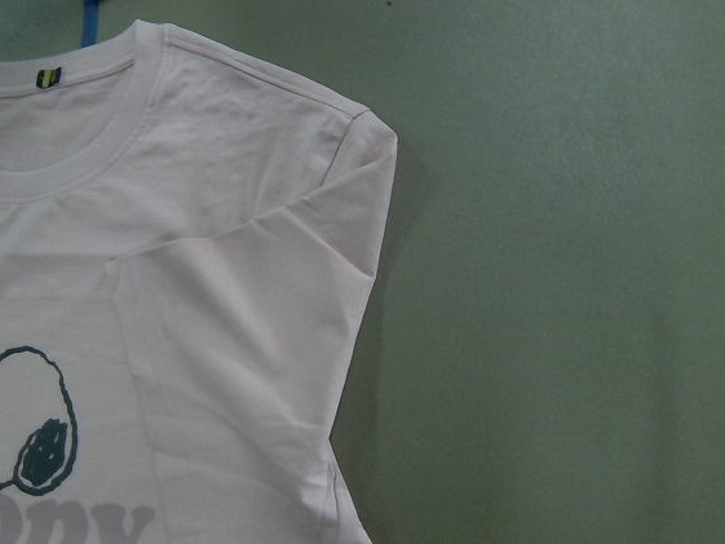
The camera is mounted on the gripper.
range to the surface at (x=565, y=169):
11.8 inches.
3D dist the surface at (x=47, y=349) to the surface at (x=477, y=340):
9.3 inches.
distance from camera to the surface at (x=388, y=136):
12.5 inches.
the surface at (x=533, y=272) camera depth:
11.6 inches.
depth reading for the surface at (x=262, y=266):
12.6 inches.
the surface at (x=477, y=340) z-depth:
11.5 inches.
